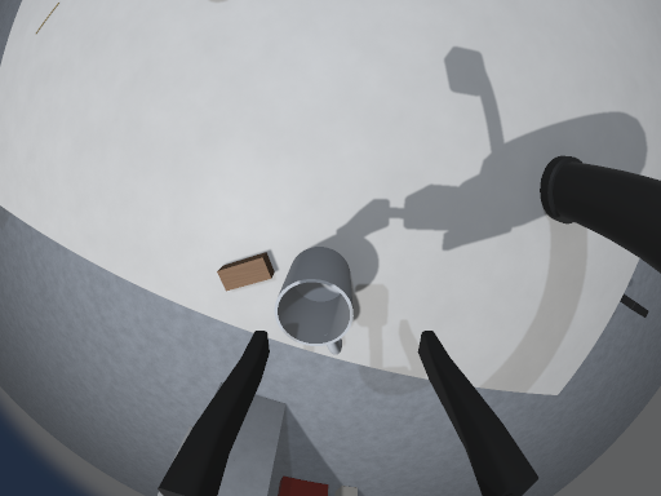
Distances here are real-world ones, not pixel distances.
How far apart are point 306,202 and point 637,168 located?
0.551 metres

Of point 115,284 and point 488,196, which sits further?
point 115,284

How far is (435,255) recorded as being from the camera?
32.9 cm

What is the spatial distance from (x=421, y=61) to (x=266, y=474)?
1.303 meters

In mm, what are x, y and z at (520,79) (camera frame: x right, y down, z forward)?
(233, -206, 254)

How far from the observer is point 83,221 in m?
0.330

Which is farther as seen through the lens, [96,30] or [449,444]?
[449,444]

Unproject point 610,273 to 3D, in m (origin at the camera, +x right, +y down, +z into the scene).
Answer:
(0.486, 0.044, 0.328)

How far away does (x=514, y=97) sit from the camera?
262mm

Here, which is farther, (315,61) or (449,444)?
(449,444)

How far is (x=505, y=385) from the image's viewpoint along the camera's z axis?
0.400 meters

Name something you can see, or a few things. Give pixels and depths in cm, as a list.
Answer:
- mug (316, 302): 34.4 cm
- block (245, 271): 32.2 cm

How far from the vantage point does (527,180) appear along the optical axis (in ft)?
0.963

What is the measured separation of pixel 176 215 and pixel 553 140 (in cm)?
49.4

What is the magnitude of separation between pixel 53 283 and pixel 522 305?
208.2cm

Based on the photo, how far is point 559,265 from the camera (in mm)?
327

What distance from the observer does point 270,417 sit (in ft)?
3.766

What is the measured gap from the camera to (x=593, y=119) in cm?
25.6
